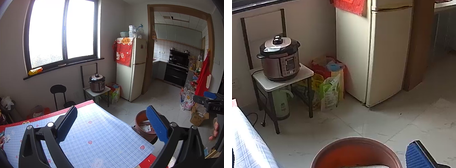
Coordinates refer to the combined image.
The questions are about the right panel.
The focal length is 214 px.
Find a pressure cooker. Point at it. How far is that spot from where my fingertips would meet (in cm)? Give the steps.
Where the fingertips would meet: at (319, 140), depth ~ 12.9 cm
Pressure cooker: at (282, 60), depth ~ 141.2 cm
Ahead = object depth - fingertip depth = 141.2 - 12.9 = 128.3 cm
Right of the fingertips ~ -24.1 cm
Down from the fingertips ~ -18.2 cm
Total distance = sqrt(ahead**2 + right**2 + down**2) = sqrt(128.3**2 + (-24.1)**2 + (-18.2)**2) = 131.8 cm
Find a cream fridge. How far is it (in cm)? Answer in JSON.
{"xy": [385, 17], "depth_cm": 148.6}
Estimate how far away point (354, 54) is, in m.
1.777
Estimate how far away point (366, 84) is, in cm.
177.6
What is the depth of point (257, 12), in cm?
156.2
